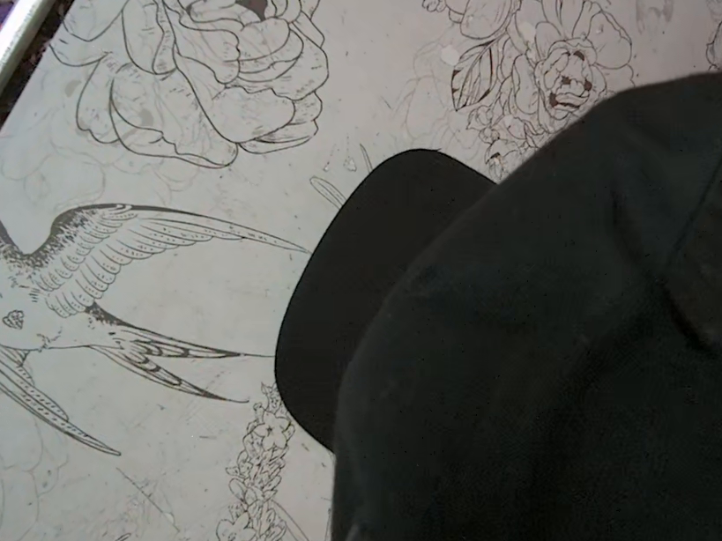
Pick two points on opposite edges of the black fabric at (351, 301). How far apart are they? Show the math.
Real span ≈ 15.5 cm
Opposite edges: (287, 407), (440, 154)
Span in the image = sqrt((440 - 287)^2 + (407 - 154)^2) = 296 px
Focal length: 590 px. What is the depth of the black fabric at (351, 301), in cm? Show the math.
Distance = focal length * real span / span in the image = 590 * 15.5 / 296 = 30.9 cm
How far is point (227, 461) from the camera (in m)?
0.31
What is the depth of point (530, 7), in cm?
37.6
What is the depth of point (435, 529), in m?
0.08
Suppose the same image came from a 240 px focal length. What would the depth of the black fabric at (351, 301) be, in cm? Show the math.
Distance = focal length * real span / span in the image = 240 * 15.5 / 296 = 12.6 cm
